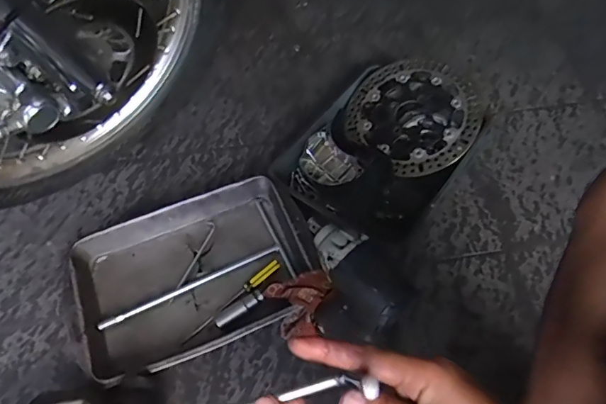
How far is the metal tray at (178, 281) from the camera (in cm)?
73.3
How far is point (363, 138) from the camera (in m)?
0.794
